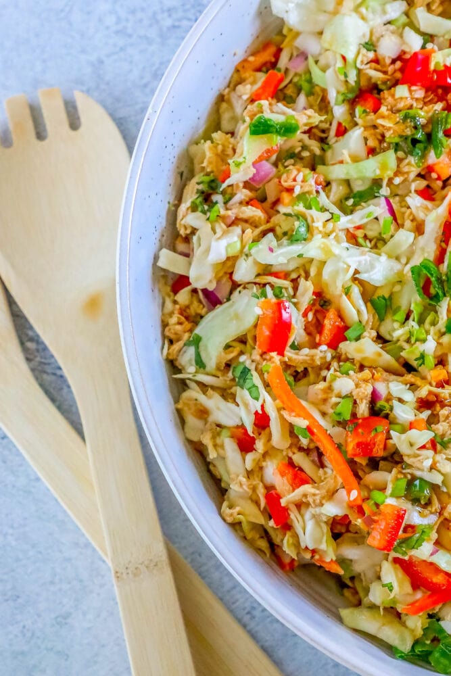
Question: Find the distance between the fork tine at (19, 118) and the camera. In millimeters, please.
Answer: Estimated at 407 mm.

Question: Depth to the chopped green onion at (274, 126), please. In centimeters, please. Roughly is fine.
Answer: Estimated at 35 cm.

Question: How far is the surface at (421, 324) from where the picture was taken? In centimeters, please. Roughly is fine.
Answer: I'd estimate 35 cm.

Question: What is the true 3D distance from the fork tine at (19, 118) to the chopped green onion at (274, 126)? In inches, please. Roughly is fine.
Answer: It comes to 5 in.

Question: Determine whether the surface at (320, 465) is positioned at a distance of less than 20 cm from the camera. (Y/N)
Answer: N.

